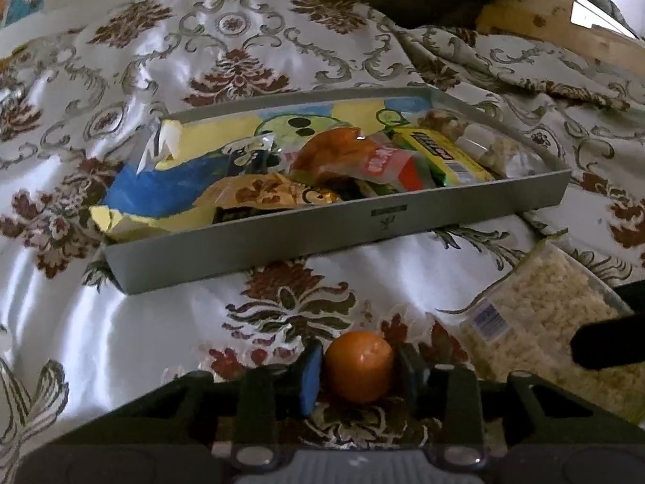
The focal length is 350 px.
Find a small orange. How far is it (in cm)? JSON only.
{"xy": [359, 359], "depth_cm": 14.4}
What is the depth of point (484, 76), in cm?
51.5
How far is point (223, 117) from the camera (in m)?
0.36
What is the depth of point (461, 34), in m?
0.56
